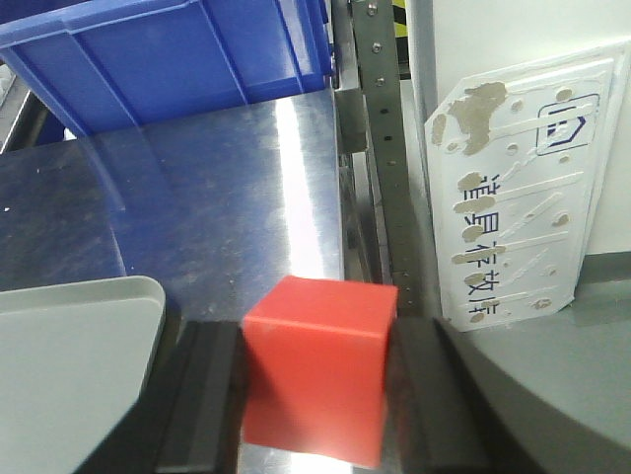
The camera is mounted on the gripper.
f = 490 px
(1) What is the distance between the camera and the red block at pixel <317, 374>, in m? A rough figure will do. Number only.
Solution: 0.11
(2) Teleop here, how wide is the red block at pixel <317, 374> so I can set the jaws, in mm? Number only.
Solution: 31
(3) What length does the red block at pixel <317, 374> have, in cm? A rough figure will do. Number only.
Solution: 4
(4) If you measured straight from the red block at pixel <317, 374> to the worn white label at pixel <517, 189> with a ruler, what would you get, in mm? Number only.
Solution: 806
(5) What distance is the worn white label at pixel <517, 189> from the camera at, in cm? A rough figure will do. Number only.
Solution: 83
